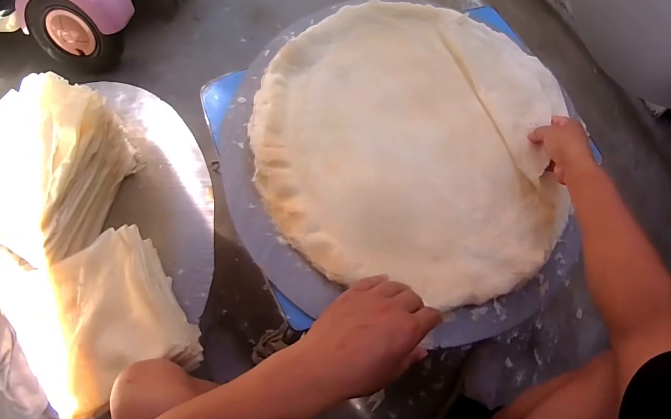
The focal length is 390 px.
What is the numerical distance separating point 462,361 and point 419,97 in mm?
555

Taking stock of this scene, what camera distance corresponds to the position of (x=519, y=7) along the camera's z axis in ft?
4.038

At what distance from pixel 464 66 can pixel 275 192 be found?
36.8cm

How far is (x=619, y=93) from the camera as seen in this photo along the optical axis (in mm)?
1144

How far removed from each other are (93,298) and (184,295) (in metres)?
0.139

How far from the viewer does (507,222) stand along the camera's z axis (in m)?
0.502

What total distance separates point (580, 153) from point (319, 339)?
15.20 inches

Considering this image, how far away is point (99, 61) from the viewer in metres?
0.903

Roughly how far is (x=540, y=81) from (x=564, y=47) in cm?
88.2

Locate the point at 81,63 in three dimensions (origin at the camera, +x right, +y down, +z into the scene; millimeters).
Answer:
(-778, -390, 911)

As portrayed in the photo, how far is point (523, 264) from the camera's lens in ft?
1.544

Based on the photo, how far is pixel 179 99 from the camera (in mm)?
969

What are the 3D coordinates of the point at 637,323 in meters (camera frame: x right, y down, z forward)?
(0.274, 0.120, 0.272)

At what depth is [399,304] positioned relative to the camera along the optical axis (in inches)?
12.88

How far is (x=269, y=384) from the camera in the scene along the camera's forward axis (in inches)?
10.60

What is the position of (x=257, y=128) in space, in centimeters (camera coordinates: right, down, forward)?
(-10.8, -10.6, 51.1)

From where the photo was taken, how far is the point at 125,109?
0.625m
